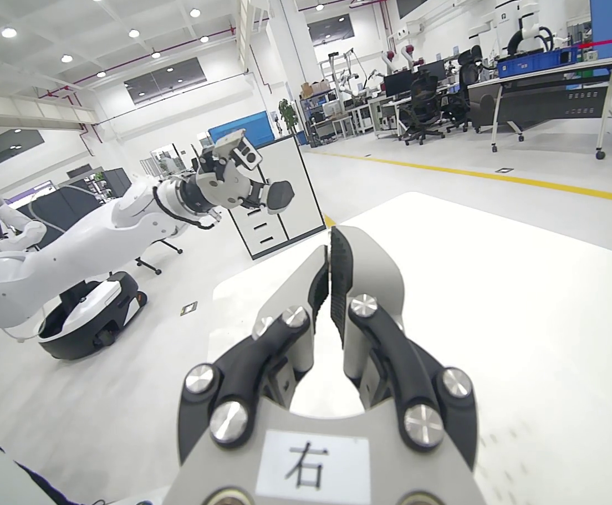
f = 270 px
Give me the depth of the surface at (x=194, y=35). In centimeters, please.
About 515.6 cm.
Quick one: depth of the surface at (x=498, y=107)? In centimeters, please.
About 266.2 cm.
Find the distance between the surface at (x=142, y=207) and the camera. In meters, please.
About 0.416 m.
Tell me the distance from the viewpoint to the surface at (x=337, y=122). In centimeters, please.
About 557.7 cm.
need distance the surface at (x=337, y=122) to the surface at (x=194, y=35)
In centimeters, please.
About 344.6 cm.
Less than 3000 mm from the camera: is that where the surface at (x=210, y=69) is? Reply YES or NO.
NO.
